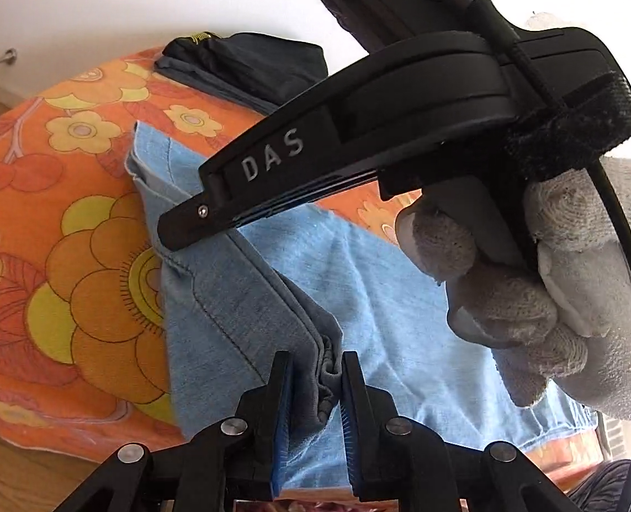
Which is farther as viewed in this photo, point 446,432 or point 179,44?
point 179,44

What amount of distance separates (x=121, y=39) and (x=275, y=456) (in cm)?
80.0

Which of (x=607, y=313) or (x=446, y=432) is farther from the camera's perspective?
(x=446, y=432)

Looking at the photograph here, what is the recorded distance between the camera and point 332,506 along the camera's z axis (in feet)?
1.457

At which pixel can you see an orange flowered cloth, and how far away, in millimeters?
(47, 266), 134 millimeters

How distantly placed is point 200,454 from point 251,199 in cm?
6.5

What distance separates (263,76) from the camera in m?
0.382

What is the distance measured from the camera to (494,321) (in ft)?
0.331

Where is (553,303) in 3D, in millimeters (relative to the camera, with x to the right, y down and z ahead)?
(77, 14, 89)

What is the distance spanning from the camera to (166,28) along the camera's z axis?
53.0 cm

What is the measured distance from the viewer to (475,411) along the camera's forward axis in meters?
0.246

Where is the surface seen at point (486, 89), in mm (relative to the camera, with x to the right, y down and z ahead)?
(32, -32, 53)

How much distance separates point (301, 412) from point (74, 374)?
0.099m

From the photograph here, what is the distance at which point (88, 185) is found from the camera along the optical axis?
0.185 meters

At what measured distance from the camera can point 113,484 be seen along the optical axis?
51 mm

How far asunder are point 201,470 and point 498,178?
10.8 centimetres

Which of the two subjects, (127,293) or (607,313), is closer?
(607,313)

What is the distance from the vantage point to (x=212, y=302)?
0.150 meters
